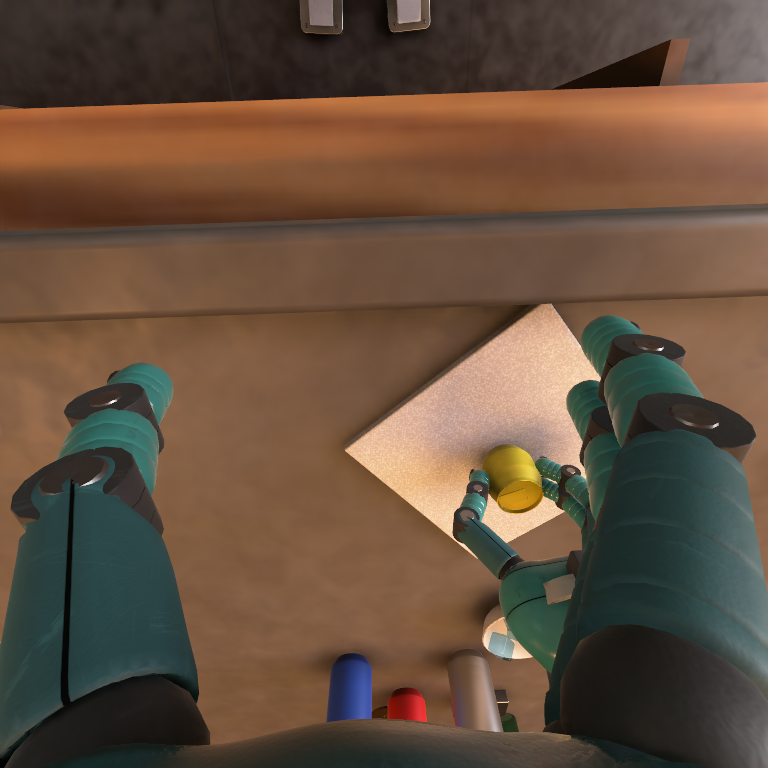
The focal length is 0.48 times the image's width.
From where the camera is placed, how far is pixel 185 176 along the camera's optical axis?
340 mm

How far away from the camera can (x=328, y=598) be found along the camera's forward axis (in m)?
0.500

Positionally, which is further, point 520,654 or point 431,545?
point 520,654

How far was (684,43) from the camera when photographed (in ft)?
1.066

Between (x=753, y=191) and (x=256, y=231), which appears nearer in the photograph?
(x=256, y=231)

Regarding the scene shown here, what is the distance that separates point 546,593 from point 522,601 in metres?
0.015

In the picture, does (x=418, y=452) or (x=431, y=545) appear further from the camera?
(x=431, y=545)

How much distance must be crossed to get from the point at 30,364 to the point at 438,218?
1.164 feet

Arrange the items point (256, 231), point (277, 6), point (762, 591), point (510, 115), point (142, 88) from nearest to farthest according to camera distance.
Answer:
point (762, 591), point (256, 231), point (510, 115), point (277, 6), point (142, 88)

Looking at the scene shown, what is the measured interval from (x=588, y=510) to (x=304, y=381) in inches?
9.89

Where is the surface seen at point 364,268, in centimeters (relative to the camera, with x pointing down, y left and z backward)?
(-7.7, 1.3, -25.9)

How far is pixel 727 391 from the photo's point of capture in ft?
1.162

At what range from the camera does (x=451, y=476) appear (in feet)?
1.267

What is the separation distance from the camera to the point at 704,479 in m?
0.055

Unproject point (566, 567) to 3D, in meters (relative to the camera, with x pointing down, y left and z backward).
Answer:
(0.114, -0.113, -0.241)

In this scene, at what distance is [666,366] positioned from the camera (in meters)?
0.087

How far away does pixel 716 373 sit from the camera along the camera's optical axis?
345 millimetres

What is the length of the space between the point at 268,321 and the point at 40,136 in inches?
9.79

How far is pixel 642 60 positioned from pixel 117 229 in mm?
471

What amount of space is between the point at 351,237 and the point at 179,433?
9.89 inches

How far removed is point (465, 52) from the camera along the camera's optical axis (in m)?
0.954

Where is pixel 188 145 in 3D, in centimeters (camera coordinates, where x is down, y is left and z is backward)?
(-20.2, 16.6, -32.9)

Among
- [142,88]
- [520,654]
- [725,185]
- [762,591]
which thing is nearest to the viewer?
[762,591]
